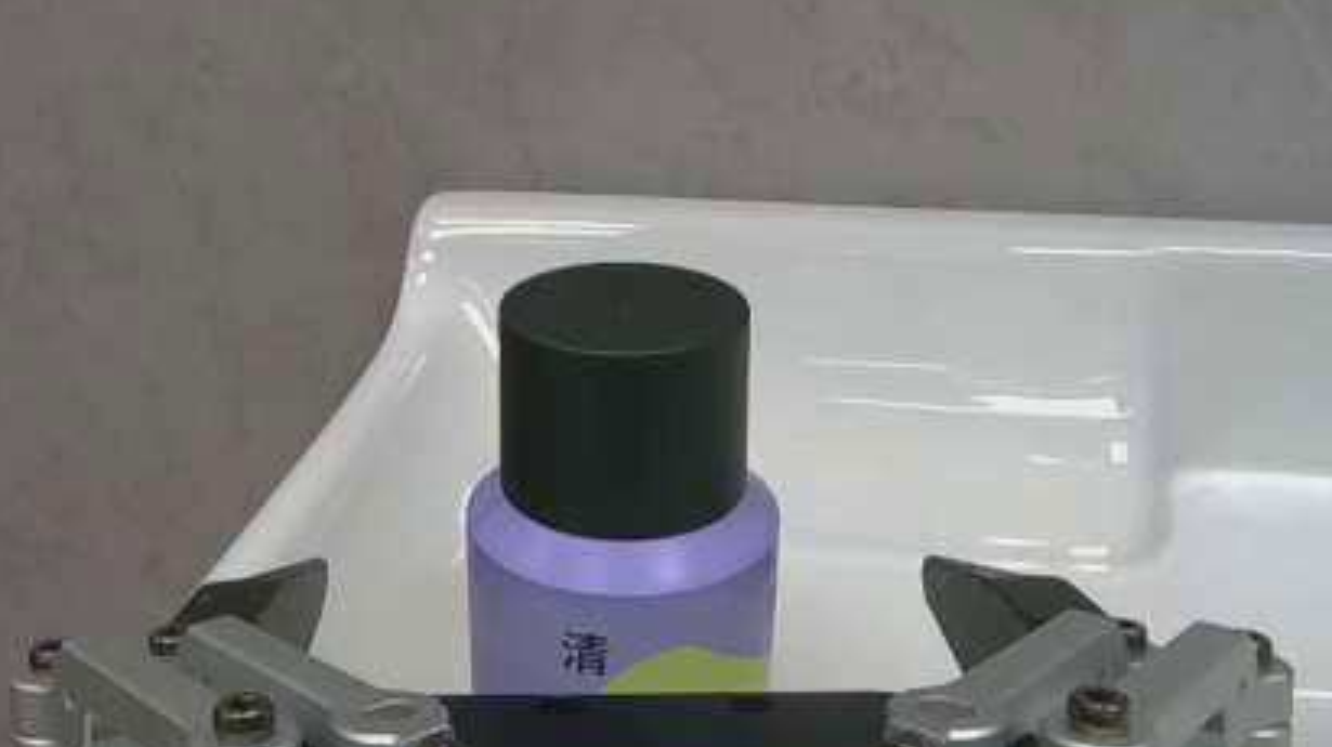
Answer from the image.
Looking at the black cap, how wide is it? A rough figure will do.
approx. 33 millimeters

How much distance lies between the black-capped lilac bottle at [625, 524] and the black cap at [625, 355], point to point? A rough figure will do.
approx. 24 millimeters

